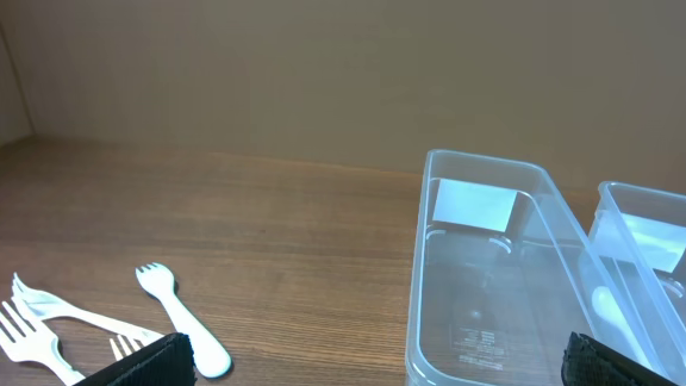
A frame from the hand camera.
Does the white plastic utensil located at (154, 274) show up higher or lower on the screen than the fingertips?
Higher.

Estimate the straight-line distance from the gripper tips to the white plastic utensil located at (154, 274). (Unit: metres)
0.329 metres.

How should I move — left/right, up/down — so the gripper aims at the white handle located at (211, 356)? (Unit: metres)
Left: 0.124 metres; down: 0.145 metres.

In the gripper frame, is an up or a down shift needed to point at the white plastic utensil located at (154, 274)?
Down.

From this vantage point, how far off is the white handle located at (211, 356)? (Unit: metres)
0.281 metres.

